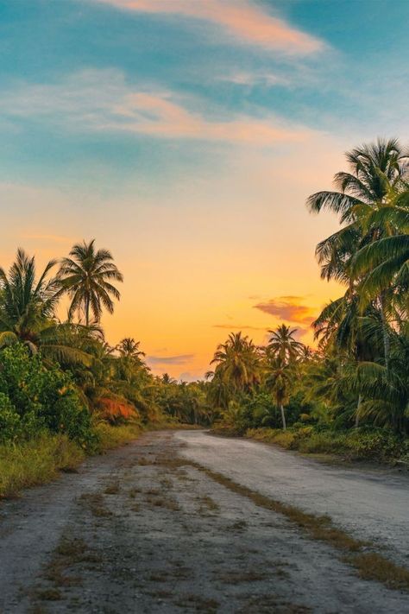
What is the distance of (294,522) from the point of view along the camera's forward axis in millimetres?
8602

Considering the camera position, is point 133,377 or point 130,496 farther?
point 133,377

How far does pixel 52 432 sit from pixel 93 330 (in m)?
11.4

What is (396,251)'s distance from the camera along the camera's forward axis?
1788 centimetres

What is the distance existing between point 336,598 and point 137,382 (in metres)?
55.2

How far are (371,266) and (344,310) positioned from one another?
813 centimetres

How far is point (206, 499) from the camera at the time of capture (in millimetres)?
11039

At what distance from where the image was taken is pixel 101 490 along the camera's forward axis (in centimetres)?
1223

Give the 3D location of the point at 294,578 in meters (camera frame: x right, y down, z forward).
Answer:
(0.88, 2.66, 5.48)

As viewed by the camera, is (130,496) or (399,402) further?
(399,402)

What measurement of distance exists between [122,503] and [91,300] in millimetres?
31106

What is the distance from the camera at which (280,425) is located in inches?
1857

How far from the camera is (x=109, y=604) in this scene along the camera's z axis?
4.66 m

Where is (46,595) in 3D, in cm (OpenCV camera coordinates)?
(-136, 248, 482)

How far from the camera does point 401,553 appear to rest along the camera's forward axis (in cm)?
667

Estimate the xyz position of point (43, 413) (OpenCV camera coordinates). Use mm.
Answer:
(-6200, 4089, 21547)

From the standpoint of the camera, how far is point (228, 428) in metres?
62.6

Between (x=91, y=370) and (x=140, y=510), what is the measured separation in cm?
2323

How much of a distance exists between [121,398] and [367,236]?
68.7 feet

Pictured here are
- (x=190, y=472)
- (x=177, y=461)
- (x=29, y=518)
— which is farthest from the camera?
(x=177, y=461)

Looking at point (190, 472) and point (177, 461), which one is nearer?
point (190, 472)

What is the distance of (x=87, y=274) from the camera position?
40625 mm

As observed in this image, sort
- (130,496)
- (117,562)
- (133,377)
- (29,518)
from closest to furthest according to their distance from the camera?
(117,562) → (29,518) → (130,496) → (133,377)
